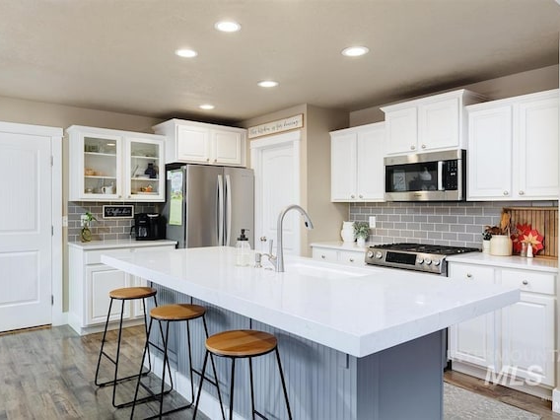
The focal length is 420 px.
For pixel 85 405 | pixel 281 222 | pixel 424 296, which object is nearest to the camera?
pixel 424 296

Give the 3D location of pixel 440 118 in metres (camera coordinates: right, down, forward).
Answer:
(1.35, -0.77, 3.61)

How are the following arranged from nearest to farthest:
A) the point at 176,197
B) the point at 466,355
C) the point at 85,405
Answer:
the point at 85,405 < the point at 466,355 < the point at 176,197

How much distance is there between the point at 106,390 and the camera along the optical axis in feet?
9.70

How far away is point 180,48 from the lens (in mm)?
2952

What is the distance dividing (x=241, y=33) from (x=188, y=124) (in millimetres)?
2336

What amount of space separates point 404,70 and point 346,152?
49.5 inches

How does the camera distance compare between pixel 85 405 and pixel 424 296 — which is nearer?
pixel 424 296

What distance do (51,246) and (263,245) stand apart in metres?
2.33

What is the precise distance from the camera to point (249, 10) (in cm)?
238

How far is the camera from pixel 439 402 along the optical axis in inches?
80.6

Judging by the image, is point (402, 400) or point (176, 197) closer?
point (402, 400)

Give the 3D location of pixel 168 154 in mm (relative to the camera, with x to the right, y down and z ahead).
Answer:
(-1314, -654, 4959)

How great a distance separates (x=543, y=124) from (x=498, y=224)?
37.2 inches

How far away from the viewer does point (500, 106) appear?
328 cm

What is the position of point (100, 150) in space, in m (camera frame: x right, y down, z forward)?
(-1.98, -0.65, 4.63)

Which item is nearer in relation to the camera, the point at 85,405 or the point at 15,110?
the point at 85,405

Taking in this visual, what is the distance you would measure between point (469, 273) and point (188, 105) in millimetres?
3243

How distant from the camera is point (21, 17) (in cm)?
246

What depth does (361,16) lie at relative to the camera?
2473 millimetres

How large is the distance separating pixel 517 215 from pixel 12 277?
15.7 feet

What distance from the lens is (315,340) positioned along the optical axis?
139 centimetres

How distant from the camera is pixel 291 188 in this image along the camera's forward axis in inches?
191
